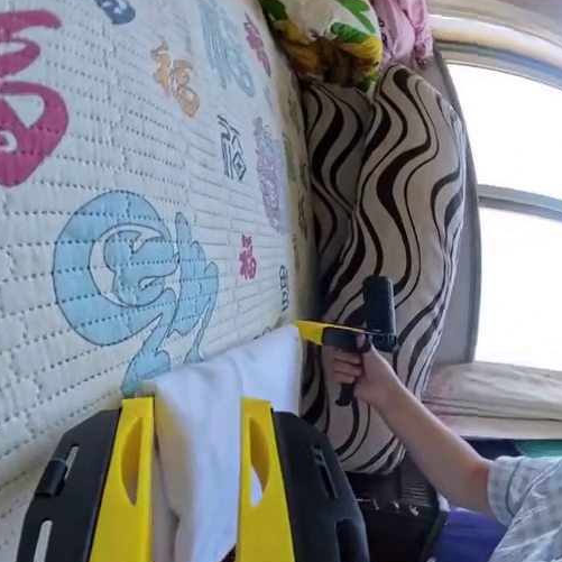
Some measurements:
Operator: Looking at this photo, what's the depth of the zebra-striped pillow @ column 393, row 178?
Robot: Estimated at 0.651 meters.
Operator: Looking at this photo, what's the depth of point column 403, row 284?
Robot: Estimated at 0.616 meters.
Operator: Looking at this photo, what's the depth of the white short sleeve @ column 206, row 469?
Robot: Estimated at 0.147 meters.
Operator: Looking at this photo, what's the depth of point column 268, row 144?
Robot: Estimated at 0.441 meters.
